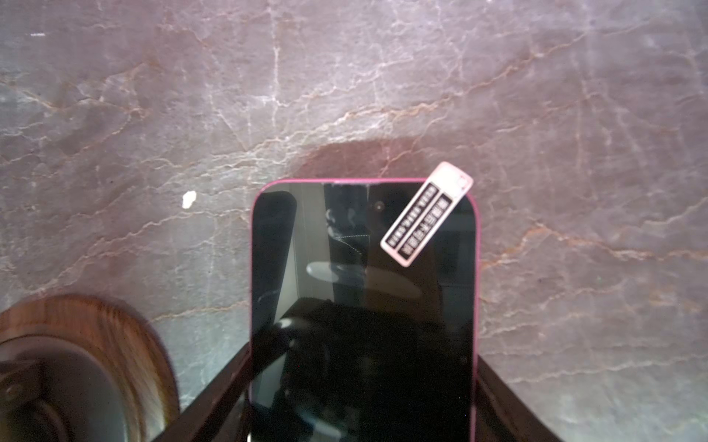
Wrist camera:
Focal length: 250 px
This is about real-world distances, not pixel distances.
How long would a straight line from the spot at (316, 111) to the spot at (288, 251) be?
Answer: Around 5.7 cm
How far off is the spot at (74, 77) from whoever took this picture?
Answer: Around 10.8 cm
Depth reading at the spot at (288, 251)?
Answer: Around 8.0 cm
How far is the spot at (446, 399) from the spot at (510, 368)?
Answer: Around 4.2 cm
